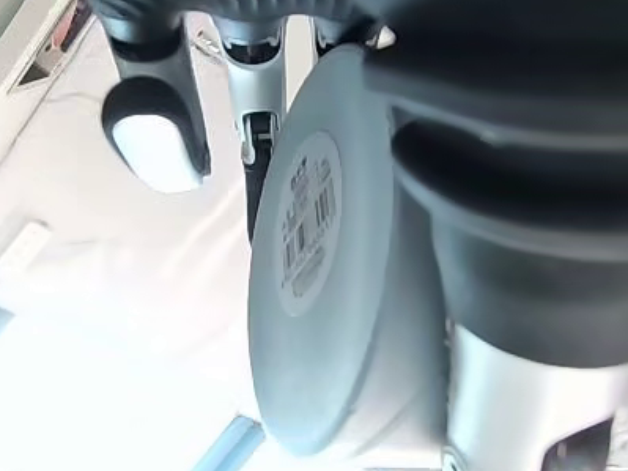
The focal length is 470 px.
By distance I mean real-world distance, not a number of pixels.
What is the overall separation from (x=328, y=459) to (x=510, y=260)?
0.165 feet

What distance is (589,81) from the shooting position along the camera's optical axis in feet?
0.142

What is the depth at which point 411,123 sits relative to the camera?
0.209 feet

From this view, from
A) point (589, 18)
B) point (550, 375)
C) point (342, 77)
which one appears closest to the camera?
point (589, 18)

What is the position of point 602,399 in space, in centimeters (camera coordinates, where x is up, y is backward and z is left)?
(-2.4, -7.1, -4.3)

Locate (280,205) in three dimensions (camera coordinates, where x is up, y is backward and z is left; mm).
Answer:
(8, -119, 8)

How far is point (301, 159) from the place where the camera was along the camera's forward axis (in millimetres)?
110

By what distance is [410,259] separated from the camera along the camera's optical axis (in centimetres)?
7.3

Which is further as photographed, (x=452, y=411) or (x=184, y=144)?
(x=184, y=144)

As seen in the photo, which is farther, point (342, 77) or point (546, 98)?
point (342, 77)

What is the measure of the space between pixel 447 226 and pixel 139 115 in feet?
0.261

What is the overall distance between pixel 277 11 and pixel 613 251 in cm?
6.1

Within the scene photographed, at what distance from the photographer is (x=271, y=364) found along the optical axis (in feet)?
0.373

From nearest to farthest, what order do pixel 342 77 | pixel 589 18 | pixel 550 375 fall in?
1. pixel 589 18
2. pixel 550 375
3. pixel 342 77

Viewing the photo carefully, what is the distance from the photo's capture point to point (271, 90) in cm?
16.2

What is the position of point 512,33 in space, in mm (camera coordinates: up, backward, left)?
(20, -46, -20)

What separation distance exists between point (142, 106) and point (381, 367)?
0.079m

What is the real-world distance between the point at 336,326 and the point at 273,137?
91mm

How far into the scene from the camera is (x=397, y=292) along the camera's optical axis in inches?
2.87

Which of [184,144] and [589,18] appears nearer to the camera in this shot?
[589,18]

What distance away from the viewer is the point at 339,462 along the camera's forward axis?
88 mm

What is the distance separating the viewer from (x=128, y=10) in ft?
0.290

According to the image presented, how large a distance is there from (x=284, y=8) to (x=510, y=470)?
0.084 metres
